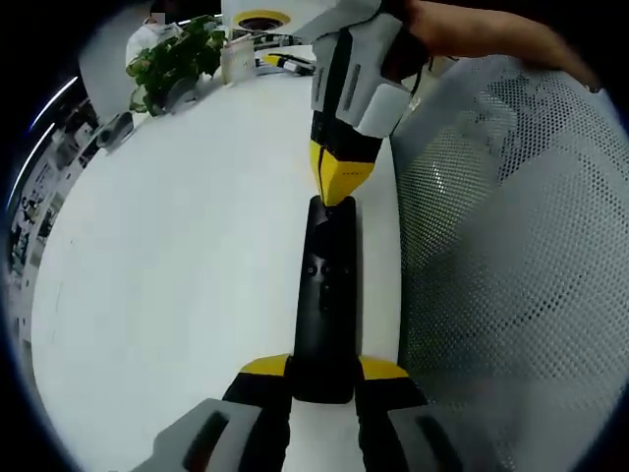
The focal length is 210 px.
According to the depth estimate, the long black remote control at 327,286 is 132 mm from the camera.
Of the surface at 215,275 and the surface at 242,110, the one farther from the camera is the surface at 242,110.
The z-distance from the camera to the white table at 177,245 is 161 mm.
